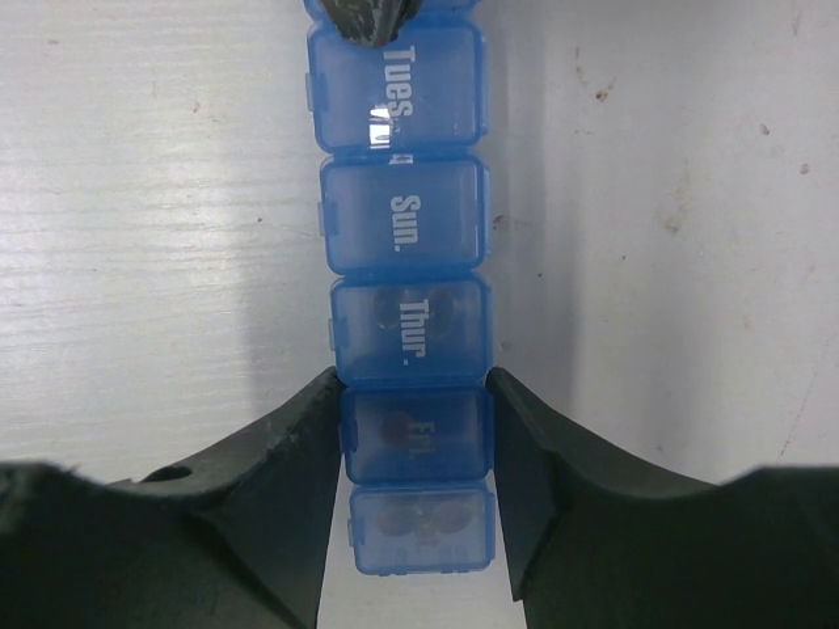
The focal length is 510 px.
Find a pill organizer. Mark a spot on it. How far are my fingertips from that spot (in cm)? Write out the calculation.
Where the fingertips would meet: at (416, 378), depth ~ 14.9 cm
Pill organizer: at (407, 530), depth ~ 13.7 cm
Ahead = object depth - fingertip depth = 13.7 - 14.9 = -1.2 cm
Right of the fingertips ~ -0.2 cm
Down from the fingertips ~ 4.0 cm
Total distance = sqrt(ahead**2 + right**2 + down**2) = sqrt((-1.2)**2 + (-0.2)**2 + 4.0**2) = 4.2 cm
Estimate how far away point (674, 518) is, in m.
0.046
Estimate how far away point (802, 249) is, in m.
0.149
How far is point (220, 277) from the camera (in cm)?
14.4
